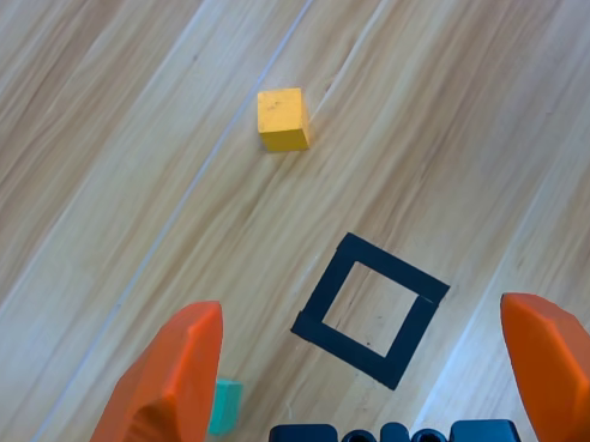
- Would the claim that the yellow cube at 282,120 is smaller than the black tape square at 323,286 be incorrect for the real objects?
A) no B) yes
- A
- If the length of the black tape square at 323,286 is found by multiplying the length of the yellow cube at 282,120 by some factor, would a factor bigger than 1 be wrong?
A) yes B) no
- B
